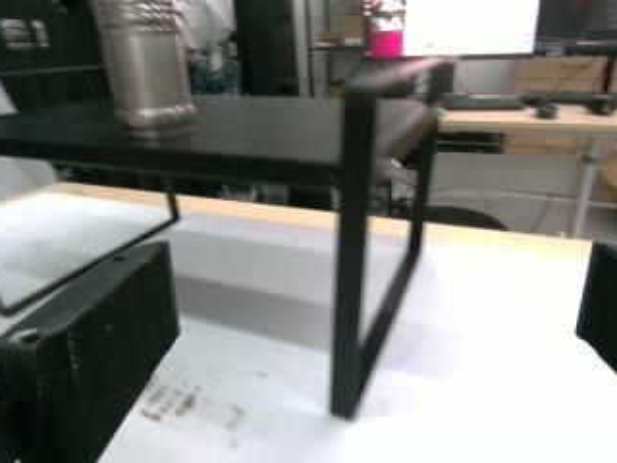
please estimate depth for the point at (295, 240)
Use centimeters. Approx. 45.2 cm.
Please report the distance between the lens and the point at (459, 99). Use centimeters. Approx. 145.6 cm.
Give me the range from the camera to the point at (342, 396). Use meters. Approx. 0.227 m.
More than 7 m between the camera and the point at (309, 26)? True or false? False.
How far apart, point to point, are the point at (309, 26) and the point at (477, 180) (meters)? Approx. 1.914 m.
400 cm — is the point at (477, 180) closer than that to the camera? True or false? True.
